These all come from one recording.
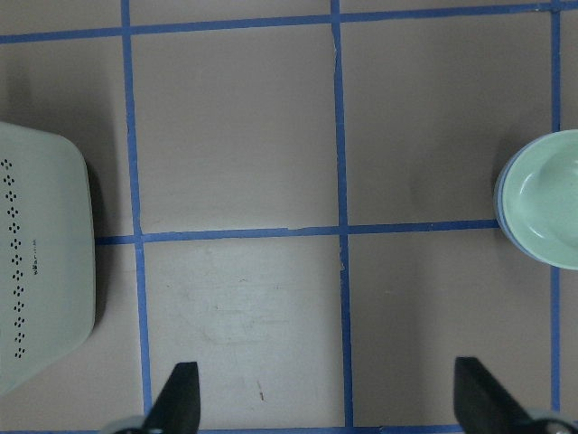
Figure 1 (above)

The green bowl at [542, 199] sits 18.2 inches from the camera.
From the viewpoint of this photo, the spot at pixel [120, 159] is 19.3 inches away.
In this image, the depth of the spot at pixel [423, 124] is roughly 18.7 inches.
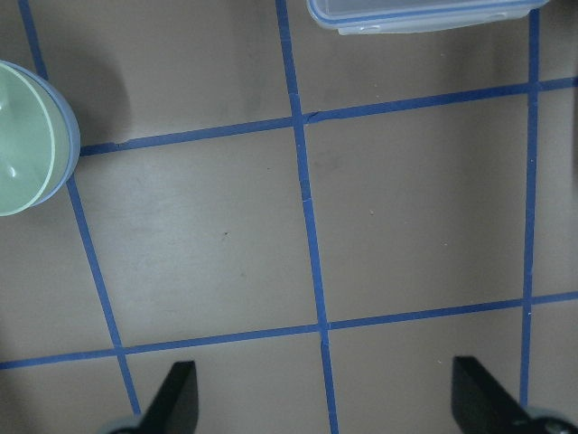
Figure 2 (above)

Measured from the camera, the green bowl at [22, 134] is 16.5 inches away.
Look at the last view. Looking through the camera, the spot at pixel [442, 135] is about 17.0 inches away.
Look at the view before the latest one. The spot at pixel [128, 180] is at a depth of 19.3 inches.
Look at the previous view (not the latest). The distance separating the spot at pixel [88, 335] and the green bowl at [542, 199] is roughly 21.0 inches.
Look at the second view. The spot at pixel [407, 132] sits 16.9 inches from the camera.
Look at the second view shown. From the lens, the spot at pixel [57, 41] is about 16.1 inches away.
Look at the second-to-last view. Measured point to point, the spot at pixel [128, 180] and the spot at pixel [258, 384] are 11.2 inches apart.
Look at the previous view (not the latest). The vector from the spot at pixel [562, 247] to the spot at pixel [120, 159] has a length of 19.8 inches.
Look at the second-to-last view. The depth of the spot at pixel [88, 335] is 18.8 inches.
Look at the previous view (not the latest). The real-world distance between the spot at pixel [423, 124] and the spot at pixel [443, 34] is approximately 4.0 inches.
